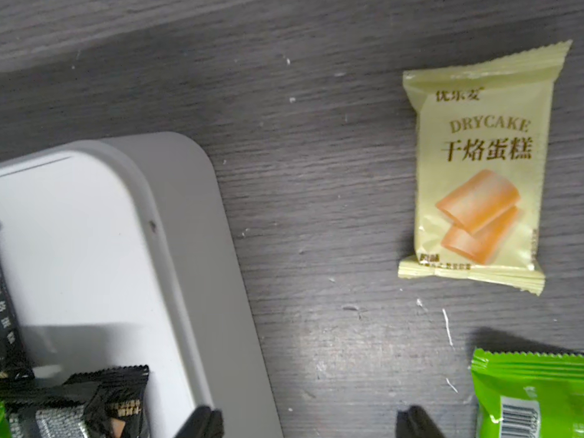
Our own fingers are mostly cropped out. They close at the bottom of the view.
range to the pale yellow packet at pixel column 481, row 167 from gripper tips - 9.7 centimeters.
